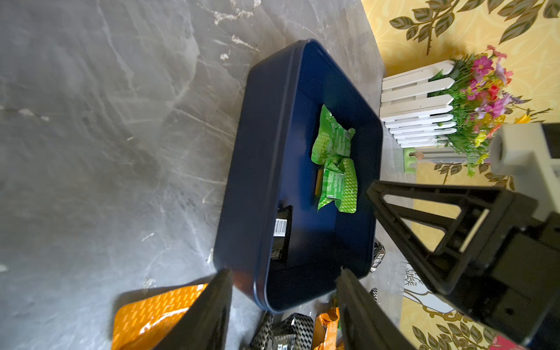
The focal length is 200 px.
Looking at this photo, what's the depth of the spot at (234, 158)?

0.163 meters from the camera.

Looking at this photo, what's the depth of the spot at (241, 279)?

0.128 meters from the camera.

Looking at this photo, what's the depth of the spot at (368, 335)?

0.062 meters from the camera.

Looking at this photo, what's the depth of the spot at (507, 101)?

0.339 meters from the camera.

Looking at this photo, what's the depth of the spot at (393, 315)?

0.536 meters from the camera.

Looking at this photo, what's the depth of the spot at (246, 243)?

0.131 meters from the camera.

